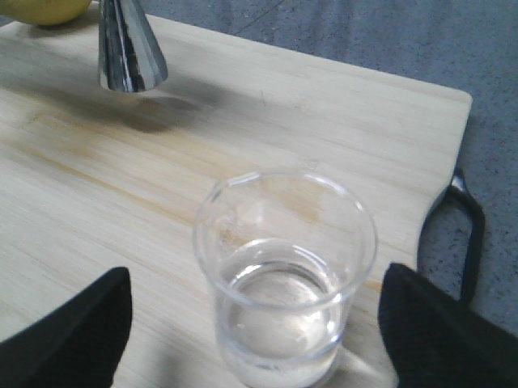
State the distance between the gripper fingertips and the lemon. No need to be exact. 0.31 m
